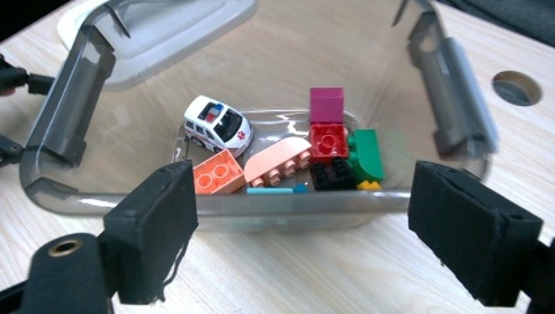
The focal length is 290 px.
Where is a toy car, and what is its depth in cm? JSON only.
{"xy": [217, 123], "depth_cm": 25.9}
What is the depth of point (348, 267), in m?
0.24
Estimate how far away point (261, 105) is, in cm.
31.1
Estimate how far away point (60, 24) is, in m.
0.38
